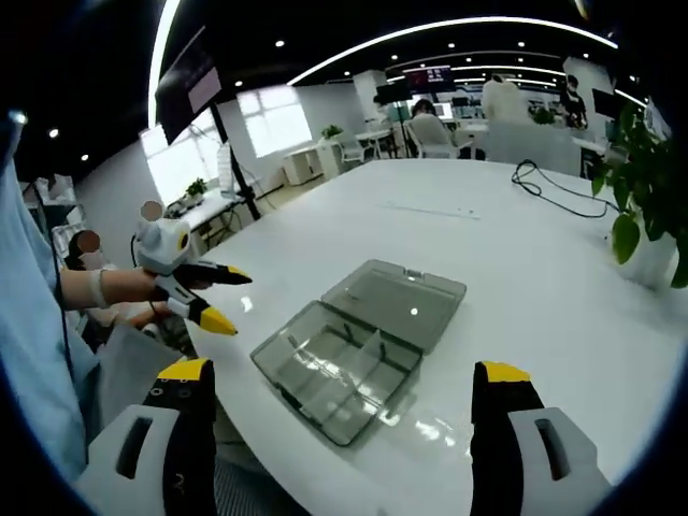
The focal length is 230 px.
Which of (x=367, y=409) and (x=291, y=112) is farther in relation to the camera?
(x=291, y=112)

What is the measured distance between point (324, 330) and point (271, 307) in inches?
4.80

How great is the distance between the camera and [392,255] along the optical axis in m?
0.41

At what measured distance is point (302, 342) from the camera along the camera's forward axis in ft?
0.96

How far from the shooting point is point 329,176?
376.2 centimetres

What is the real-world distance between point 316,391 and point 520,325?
0.858 feet

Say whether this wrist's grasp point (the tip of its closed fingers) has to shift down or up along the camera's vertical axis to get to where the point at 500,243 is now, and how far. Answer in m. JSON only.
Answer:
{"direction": "up", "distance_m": 0.099}

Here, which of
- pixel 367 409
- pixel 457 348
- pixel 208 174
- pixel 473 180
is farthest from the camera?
pixel 208 174

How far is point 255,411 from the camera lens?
0.714 feet

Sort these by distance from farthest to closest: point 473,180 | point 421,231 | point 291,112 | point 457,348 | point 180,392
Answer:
1. point 291,112
2. point 473,180
3. point 421,231
4. point 457,348
5. point 180,392

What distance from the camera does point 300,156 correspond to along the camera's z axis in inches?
168.54

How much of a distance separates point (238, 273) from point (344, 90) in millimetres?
6673

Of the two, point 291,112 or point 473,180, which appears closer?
point 473,180

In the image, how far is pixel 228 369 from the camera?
0.918 ft

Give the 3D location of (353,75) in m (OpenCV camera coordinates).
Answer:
(0.201, -4.598, 4.184)

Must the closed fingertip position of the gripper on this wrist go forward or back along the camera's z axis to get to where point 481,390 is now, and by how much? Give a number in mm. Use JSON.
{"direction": "back", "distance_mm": 50}

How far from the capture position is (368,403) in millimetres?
203

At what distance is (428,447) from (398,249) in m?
0.34

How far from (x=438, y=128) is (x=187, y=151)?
4.49 m

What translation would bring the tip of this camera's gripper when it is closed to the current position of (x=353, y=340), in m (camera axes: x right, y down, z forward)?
(0.006, 0.035, 0.149)

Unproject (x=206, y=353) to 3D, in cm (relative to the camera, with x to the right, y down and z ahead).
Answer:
(-23.4, 15.2, 31.4)

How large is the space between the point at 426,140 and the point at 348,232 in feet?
6.00

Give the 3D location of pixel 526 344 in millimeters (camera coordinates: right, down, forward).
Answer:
(213, 95, 192)

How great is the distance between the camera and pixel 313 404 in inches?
6.86

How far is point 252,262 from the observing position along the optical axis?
0.54 meters

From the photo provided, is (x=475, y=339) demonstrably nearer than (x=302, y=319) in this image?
Yes

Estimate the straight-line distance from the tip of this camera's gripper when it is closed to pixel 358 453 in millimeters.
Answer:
123
